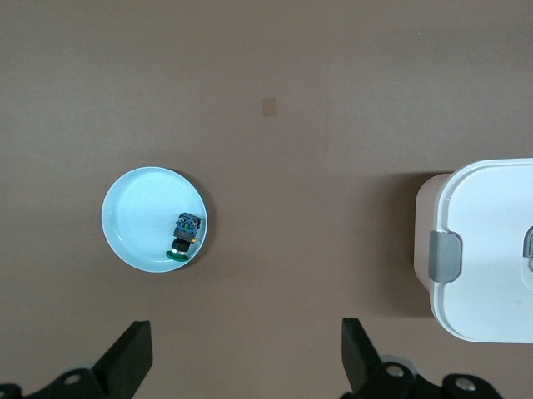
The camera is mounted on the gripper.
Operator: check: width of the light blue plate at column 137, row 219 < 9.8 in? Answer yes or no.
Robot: Yes
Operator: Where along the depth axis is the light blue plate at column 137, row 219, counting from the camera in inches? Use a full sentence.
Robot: The light blue plate at column 137, row 219 sits 22.4 in from the camera.
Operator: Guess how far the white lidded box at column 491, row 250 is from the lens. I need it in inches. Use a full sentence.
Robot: As far as I can tell, the white lidded box at column 491, row 250 is 15.7 in from the camera.
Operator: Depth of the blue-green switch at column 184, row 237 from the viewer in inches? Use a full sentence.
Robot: From the viewpoint of this photo, the blue-green switch at column 184, row 237 is 21.3 in away.
